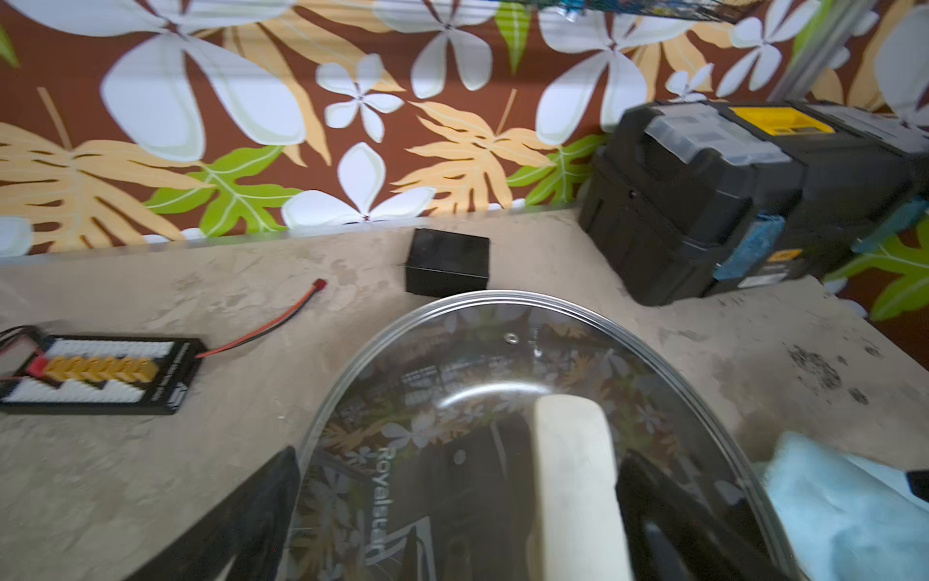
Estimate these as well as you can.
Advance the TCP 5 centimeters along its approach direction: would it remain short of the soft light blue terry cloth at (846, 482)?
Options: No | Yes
Yes
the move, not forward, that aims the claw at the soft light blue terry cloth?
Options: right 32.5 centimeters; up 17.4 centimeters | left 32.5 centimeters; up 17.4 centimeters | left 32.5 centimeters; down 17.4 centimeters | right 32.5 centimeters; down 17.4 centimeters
right 32.5 centimeters; down 17.4 centimeters
